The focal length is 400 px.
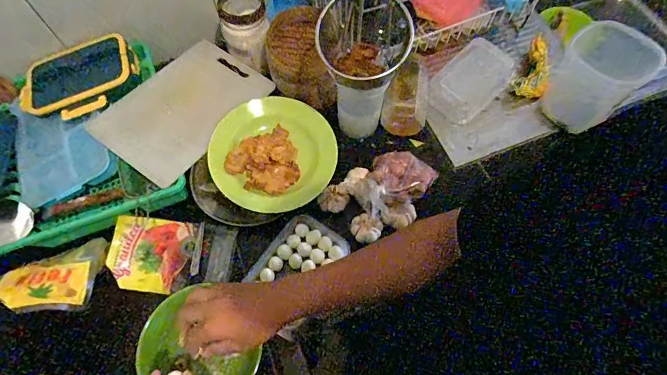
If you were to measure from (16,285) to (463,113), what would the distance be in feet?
2.582

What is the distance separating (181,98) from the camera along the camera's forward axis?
73.9 centimetres

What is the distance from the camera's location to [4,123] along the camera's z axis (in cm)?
72.4

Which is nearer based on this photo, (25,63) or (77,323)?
(77,323)

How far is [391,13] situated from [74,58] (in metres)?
0.607

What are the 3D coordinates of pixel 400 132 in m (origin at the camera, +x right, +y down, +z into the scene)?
(0.130, -0.108, 0.778)

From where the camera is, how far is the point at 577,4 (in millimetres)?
1008

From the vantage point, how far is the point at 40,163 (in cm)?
72.1

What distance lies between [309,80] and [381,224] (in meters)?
0.289

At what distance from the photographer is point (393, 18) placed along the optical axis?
66.1 centimetres

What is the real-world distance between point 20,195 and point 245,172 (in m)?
0.396

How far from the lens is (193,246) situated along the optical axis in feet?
2.316

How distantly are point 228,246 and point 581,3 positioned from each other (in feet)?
3.413

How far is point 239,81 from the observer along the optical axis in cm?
78.8

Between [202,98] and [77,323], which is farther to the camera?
[202,98]

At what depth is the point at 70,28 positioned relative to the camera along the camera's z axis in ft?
2.369

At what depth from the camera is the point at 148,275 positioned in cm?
68.8

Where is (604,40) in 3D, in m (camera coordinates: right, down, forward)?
(0.472, -0.257, 0.691)

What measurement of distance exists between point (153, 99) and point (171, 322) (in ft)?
1.314

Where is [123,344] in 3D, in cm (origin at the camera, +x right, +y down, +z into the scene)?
(-32.1, 24.0, 61.8)
